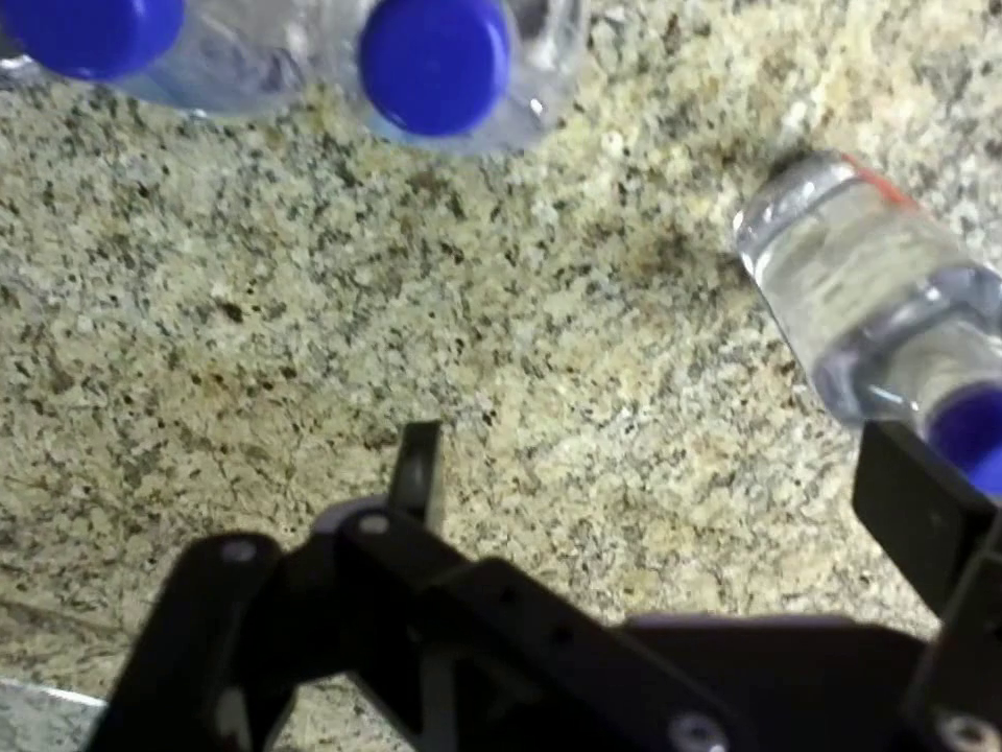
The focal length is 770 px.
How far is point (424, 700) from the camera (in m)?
0.100
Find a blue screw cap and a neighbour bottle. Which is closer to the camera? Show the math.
Blue screw cap: pixel (435, 43), depth ≈ 14.4 cm
Neighbour bottle: pixel (203, 55), depth ≈ 17.7 cm
Comparison: 14.4 < 17.7
Answer: blue screw cap
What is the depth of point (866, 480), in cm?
15.7
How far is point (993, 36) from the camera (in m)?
0.306
